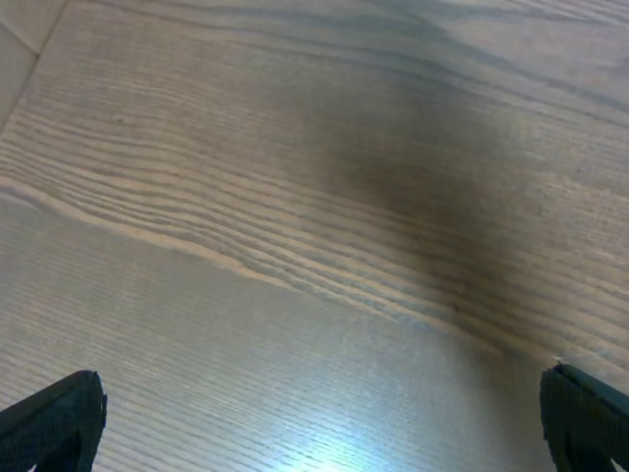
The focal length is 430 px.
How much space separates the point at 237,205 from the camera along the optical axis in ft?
1.13

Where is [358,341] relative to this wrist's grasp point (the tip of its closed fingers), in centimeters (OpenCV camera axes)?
(2.9, 4.4, 21.6)

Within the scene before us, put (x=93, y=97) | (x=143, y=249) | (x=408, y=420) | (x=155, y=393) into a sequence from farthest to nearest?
(x=93, y=97), (x=143, y=249), (x=155, y=393), (x=408, y=420)

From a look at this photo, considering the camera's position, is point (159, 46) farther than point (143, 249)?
Yes

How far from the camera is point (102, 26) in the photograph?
1.308ft

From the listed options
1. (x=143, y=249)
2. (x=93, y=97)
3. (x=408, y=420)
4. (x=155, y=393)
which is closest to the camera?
(x=408, y=420)

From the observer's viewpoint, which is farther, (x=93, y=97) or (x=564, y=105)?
(x=93, y=97)

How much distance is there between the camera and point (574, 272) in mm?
304

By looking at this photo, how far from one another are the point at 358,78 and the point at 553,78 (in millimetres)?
161

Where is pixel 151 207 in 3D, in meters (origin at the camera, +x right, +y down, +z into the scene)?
(-0.133, -0.023, 0.353)

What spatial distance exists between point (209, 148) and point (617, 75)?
34.2cm

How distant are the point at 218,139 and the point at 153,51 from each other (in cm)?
10.9

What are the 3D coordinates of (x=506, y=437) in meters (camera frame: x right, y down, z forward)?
(0.133, 0.139, 0.285)

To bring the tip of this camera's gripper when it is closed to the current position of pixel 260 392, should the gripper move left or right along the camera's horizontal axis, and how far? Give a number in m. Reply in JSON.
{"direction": "left", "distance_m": 0.043}

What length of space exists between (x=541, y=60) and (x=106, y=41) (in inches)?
15.10

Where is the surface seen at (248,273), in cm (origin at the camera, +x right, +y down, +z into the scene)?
(-5.1, 2.9, 33.2)

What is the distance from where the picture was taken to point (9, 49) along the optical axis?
0.38 metres

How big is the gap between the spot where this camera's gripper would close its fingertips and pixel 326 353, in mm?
223

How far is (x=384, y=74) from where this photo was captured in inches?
14.07

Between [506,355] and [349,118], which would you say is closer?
[506,355]

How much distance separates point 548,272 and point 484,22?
0.717 ft

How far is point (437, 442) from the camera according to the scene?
0.29 m

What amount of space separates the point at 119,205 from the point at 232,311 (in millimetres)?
131

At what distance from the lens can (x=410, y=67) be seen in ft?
1.17

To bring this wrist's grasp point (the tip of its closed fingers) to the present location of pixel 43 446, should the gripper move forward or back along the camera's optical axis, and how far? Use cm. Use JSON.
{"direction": "back", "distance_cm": 1.7}

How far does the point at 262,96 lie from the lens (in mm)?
365

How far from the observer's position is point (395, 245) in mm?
324
